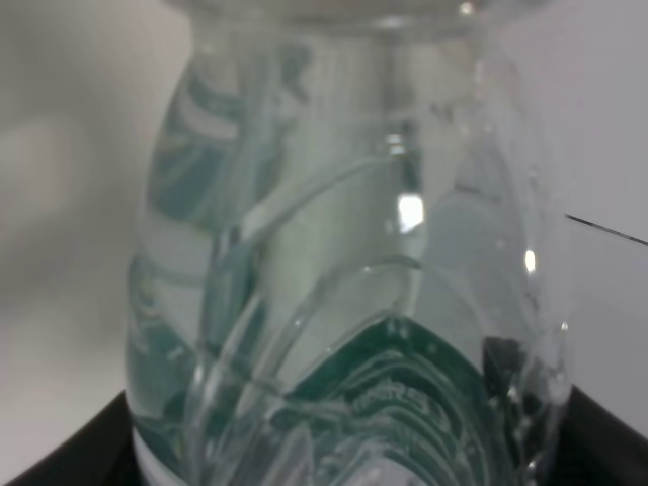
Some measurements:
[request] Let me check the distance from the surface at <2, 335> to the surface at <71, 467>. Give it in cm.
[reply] 21.5
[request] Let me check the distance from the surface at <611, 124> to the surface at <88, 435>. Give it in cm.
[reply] 35.9
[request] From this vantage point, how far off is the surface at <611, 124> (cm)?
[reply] 37.0
